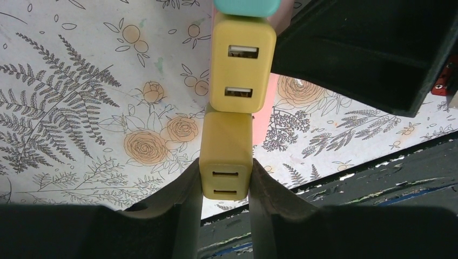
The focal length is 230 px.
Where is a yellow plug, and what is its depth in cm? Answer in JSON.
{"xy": [243, 37], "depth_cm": 9.0}
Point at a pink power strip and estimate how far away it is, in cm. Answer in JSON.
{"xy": [278, 20], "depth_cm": 12.7}
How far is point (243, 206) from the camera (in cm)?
26.1
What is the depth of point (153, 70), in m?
0.173
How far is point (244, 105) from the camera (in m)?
0.109
